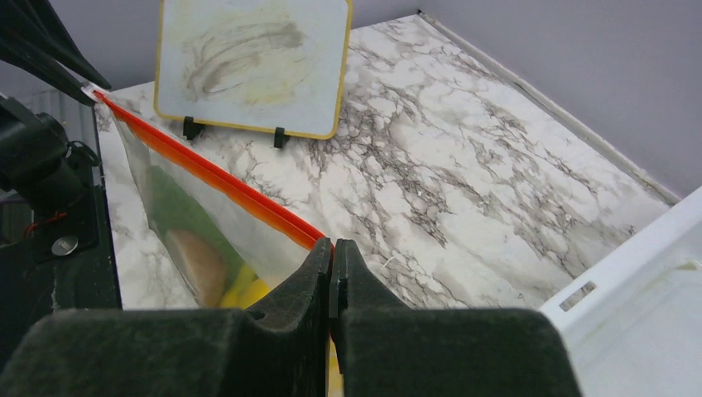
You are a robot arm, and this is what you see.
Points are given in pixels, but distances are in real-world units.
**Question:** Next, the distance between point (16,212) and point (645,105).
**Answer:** 90.5 cm

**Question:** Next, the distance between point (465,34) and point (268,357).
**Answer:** 88.0 cm

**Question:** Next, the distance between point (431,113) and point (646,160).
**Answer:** 33.9 cm

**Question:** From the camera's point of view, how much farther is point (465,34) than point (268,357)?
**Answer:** 74.5 cm

